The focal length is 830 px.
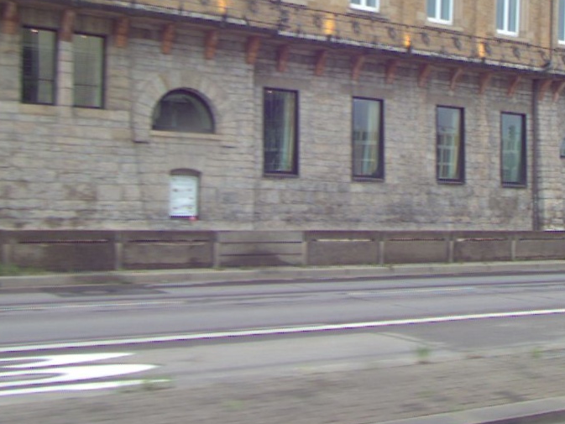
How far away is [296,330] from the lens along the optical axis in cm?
979

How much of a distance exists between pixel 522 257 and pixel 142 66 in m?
10.8

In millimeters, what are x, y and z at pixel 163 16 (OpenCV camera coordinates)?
(-2830, -4495, 19824)

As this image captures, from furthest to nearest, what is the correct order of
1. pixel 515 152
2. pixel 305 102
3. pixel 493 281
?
1. pixel 515 152
2. pixel 305 102
3. pixel 493 281

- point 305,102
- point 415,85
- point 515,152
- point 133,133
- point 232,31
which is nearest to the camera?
point 133,133

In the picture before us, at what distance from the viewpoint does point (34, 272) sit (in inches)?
609

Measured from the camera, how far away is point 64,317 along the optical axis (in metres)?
10.7

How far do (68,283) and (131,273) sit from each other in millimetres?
1355

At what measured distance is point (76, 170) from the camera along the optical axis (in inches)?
758

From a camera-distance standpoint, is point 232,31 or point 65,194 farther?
point 232,31

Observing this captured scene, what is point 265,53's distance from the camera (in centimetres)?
2256

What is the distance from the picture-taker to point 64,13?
62.3ft

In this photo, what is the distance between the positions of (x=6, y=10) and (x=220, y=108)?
5.55 meters

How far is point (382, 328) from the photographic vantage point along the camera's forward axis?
1002 centimetres

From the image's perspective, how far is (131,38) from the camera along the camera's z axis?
66.0ft

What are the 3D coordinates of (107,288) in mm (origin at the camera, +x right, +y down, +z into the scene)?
(-3041, 1283, 14528)

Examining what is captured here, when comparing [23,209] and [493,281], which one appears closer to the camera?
[493,281]

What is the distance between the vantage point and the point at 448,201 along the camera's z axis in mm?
25561

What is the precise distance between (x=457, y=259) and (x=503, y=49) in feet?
31.0

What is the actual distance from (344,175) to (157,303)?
12.1 m

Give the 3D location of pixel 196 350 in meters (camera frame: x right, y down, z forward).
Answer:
(-0.88, 1.36, 8.49)

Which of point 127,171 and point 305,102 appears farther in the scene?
point 305,102

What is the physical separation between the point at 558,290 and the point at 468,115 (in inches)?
464
